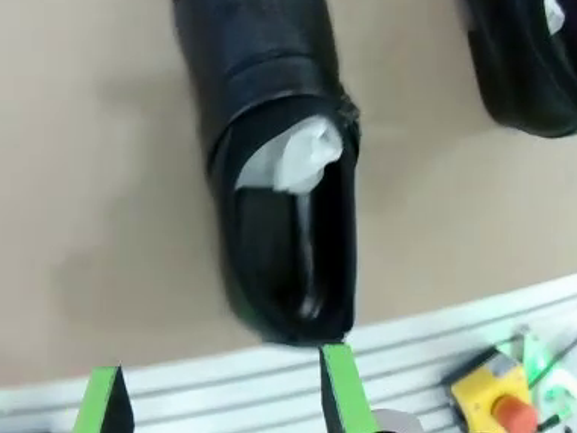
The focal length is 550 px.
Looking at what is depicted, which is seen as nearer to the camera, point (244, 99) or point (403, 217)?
point (244, 99)

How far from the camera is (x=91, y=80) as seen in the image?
294 mm

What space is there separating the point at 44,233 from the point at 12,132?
0.207 ft

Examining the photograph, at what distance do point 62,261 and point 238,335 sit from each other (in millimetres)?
121

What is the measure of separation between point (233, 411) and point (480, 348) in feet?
0.909

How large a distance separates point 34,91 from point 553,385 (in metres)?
0.613

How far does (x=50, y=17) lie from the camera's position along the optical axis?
0.918 feet

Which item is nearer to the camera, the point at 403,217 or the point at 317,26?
the point at 317,26

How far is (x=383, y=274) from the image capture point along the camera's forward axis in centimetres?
36.9

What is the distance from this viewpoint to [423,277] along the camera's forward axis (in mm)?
379

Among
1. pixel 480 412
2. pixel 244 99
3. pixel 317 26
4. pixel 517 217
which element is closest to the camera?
pixel 244 99

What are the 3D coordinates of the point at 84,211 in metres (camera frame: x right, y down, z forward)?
(-0.119, -0.003, 0.306)

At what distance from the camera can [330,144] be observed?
24.9 centimetres

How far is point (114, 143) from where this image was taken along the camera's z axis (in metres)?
0.304

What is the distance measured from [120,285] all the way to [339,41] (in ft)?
0.662

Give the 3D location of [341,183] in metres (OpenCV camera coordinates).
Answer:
(0.026, -0.016, 0.269)

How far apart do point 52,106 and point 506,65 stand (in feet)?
0.898

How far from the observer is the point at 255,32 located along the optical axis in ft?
0.820

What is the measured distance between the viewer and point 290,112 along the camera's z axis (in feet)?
0.763

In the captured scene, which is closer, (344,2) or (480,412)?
(344,2)

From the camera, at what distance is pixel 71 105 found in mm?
293

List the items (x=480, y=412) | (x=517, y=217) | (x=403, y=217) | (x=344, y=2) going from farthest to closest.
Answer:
(x=480, y=412)
(x=517, y=217)
(x=403, y=217)
(x=344, y=2)

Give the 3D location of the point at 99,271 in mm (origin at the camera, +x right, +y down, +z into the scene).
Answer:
(-113, 33, 315)
